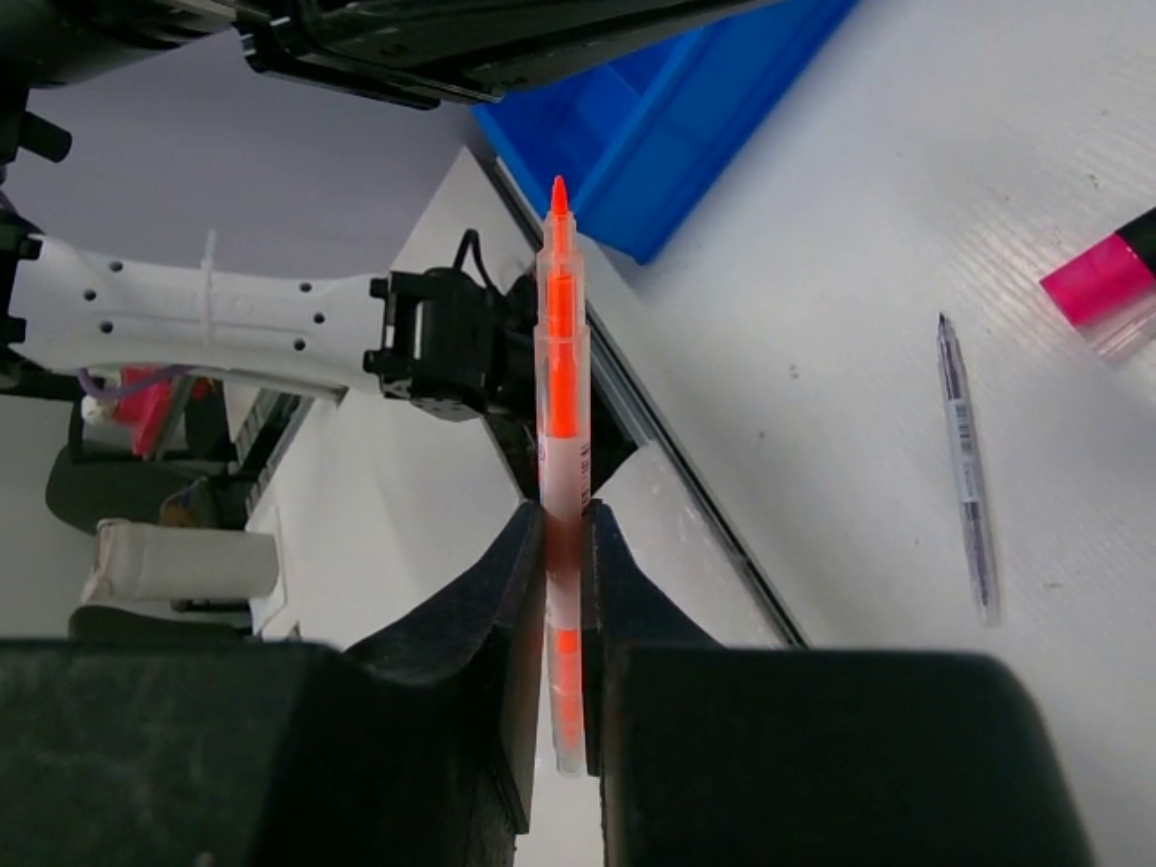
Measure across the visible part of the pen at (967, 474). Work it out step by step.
Actual size ~ 14.6 cm
Opposite edges: (942, 315), (992, 625)
Apparent size = sqrt((992 - 942)**2 + (625 - 315)**2) = 314 px
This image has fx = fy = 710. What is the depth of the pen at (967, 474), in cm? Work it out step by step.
Distance from the camera = focal length * actual size / apparent size = 710 * 14.6 / 314 = 33.0 cm
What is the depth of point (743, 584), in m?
0.39
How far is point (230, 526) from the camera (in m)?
2.24
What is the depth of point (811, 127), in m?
0.42
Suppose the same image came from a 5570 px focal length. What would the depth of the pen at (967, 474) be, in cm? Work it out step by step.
Distance from the camera = focal length * actual size / apparent size = 5570 * 14.6 / 314 = 259.0 cm
